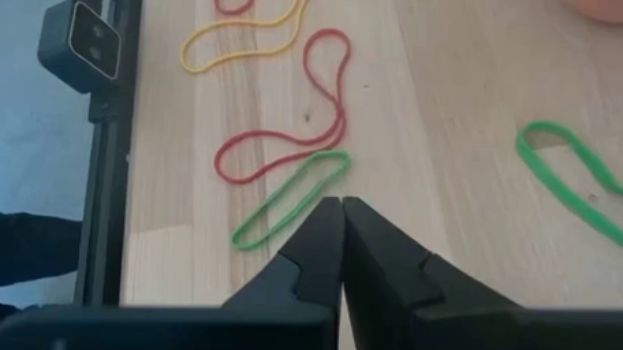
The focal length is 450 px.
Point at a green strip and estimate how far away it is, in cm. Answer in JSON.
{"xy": [596, 219], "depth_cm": 20.6}
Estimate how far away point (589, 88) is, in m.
0.231
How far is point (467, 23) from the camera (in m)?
0.265
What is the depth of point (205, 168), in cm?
27.5
